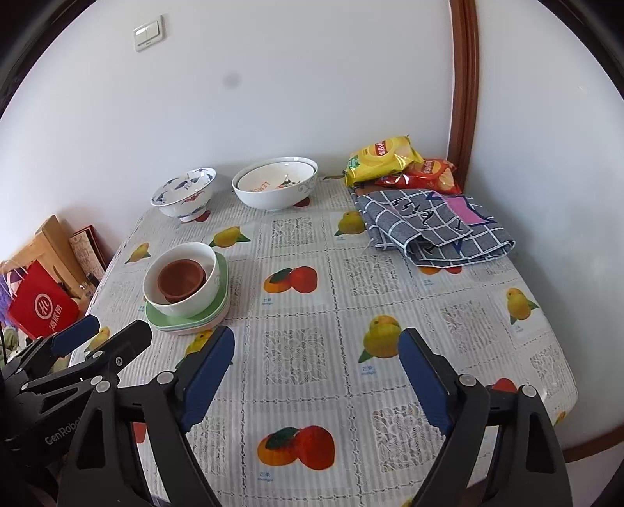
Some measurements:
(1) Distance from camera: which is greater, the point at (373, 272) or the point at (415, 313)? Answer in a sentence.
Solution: Comparing the point at (373, 272) with the point at (415, 313), the object at greater depth is the point at (373, 272).
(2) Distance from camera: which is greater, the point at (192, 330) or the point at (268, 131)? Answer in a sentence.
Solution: Comparing the point at (192, 330) with the point at (268, 131), the object at greater depth is the point at (268, 131).
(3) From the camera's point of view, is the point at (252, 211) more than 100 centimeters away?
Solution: No.
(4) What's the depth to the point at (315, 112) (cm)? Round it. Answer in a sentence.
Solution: The point at (315, 112) lies at roughly 52 centimeters from the camera.
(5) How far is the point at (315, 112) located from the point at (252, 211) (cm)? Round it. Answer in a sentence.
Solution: The distance separating the point at (315, 112) and the point at (252, 211) is roughly 30 centimeters.
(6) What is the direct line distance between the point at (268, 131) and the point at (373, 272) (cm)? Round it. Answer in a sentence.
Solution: The vector from the point at (268, 131) to the point at (373, 272) has a length of 45 centimeters.
